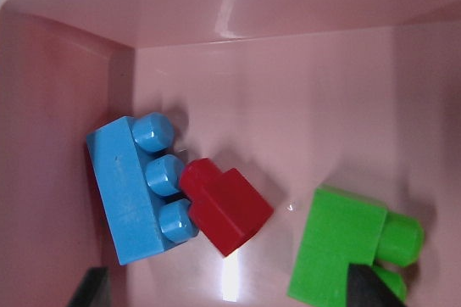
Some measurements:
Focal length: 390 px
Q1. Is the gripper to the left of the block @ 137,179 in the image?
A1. nope

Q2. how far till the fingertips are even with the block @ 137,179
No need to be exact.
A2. approx. 11 cm

